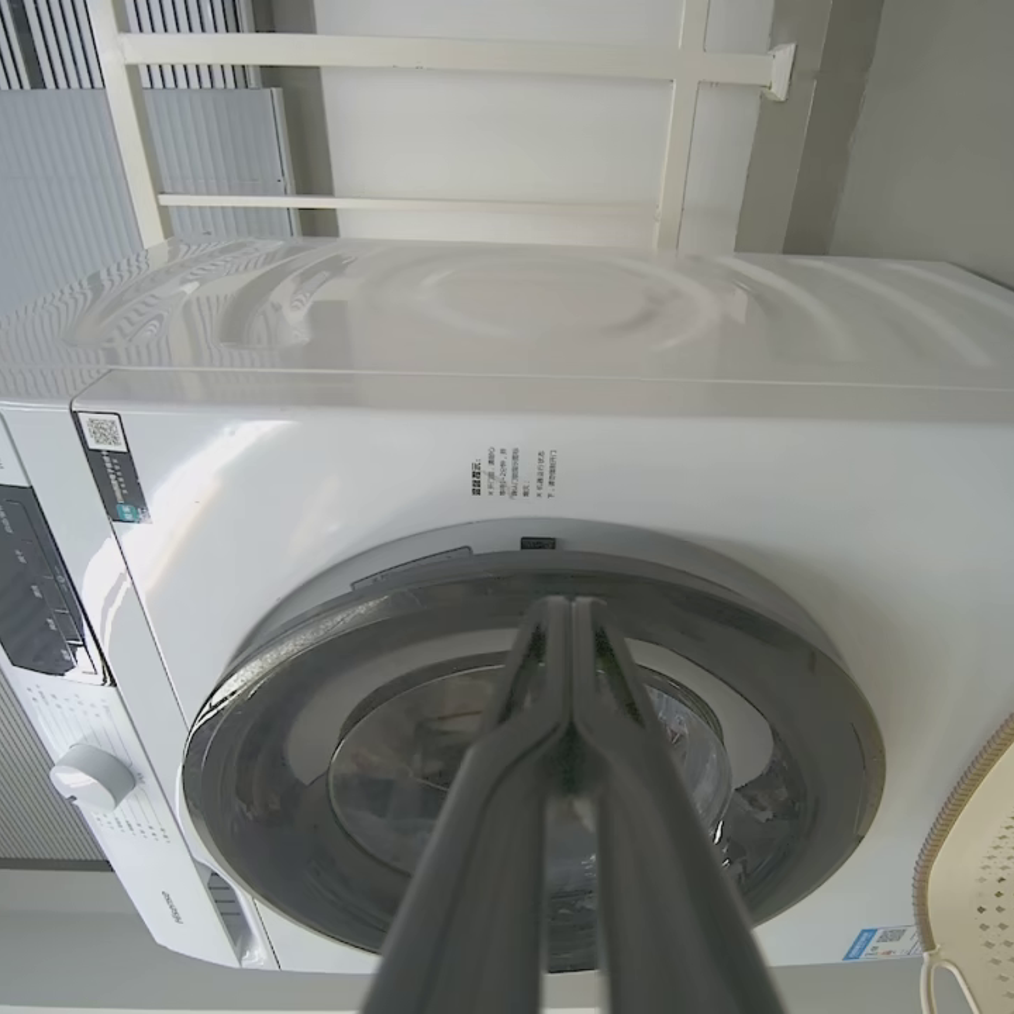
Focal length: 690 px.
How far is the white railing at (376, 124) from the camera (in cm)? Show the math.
Actual span ≈ 75.9 cm
Endpoints: (114, 124), (693, 124)
Span in pixels = 693 - 114 = 579 px
Depth = focal length × actual span / span in pixels = 690 × 75.9 / 579 = 90.5 cm
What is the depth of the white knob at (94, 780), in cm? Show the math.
Actual span ≈ 5.1 cm
Endpoints: (60, 758), (122, 799)
Span in pixels = √((122 - 60)² + (799 - 758)²) = 74 px
Depth = focal length × actual span / span in pixels = 690 × 5.1 / 74 = 47.6 cm
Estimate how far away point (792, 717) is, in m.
0.39
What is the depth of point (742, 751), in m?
0.42
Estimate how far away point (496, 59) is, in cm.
89.0
